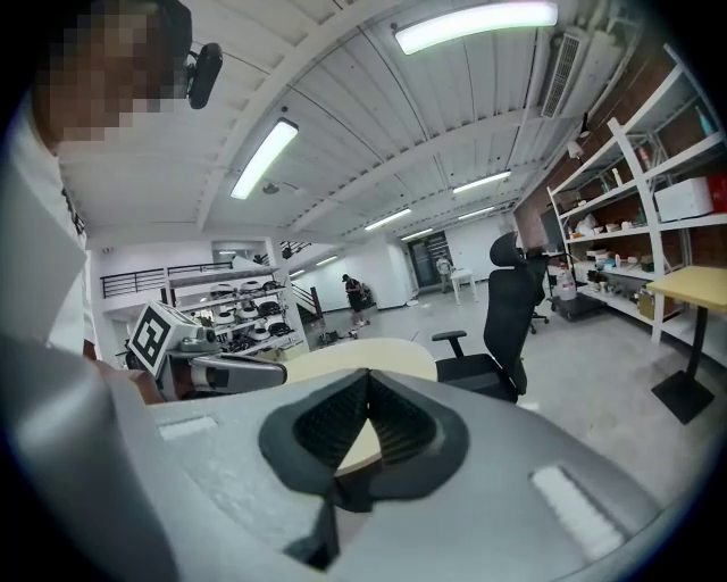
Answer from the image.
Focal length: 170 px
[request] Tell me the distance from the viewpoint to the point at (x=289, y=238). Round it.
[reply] Close to 335 cm.
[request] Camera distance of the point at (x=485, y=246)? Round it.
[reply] I'd estimate 449 cm.
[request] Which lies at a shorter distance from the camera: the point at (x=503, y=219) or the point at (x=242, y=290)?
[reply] The closer one is the point at (x=242, y=290).
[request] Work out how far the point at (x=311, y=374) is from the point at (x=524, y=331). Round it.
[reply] It's about 95 cm.
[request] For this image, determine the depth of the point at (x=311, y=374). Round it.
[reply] The depth is 75 cm.
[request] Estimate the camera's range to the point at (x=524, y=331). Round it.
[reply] The camera is 52 cm from the point at (x=524, y=331).
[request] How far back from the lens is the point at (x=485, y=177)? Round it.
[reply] 239 cm, roughly.
